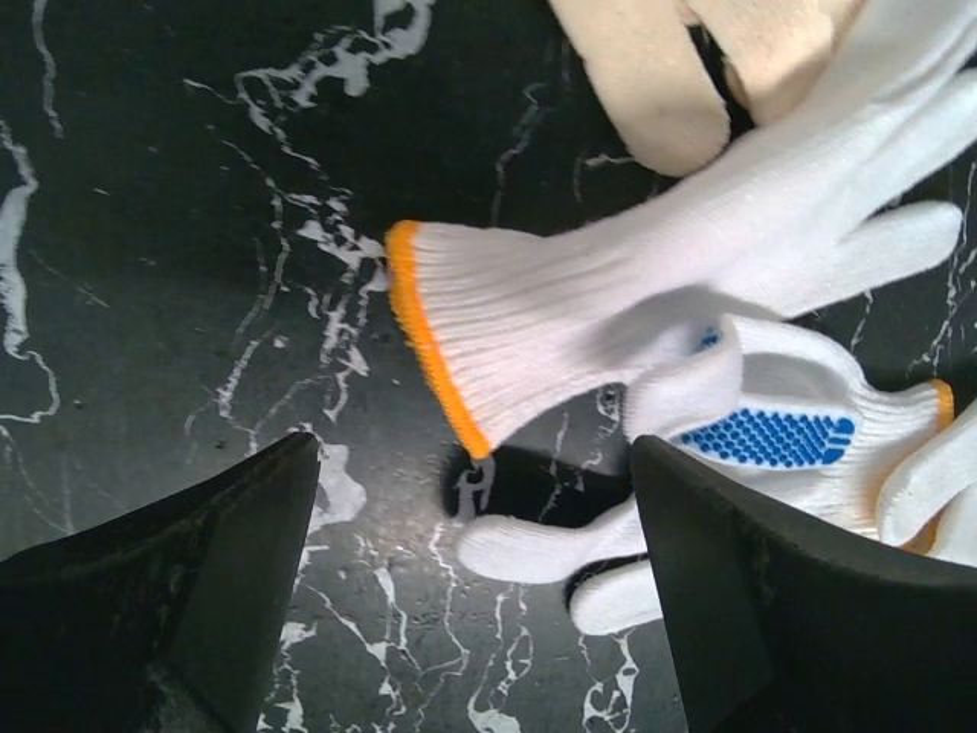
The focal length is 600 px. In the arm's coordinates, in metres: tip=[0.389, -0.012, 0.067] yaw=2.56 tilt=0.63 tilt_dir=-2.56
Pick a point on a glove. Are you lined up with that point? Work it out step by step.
Glove: at (521, 321)
Spot straight below the gripper: (444, 402)
Offset right in the image ≈ 0.022 m
Offset up in the image ≈ 0.024 m
Image right, in the arm's axes = (cos(yaw), sin(yaw)) = (cos(2.56), sin(2.56)) = (-0.836, 0.549)
Image up, in the arm's axes = (-sin(yaw), cos(yaw)) = (-0.549, -0.836)
Move = offset right * image right + offset up * image up = 0.022 * (-0.836, 0.549) + 0.024 * (-0.549, -0.836) = (-0.032, -0.008) m
Goal = tip + move = (0.389, -0.012) + (-0.032, -0.008) = (0.357, -0.020) m
Distance to move = sqrt((-0.032)^2 + (-0.008)^2) = 0.033 m
Lined up (within 0.02 m)? 0.033 >= 0.02, so no
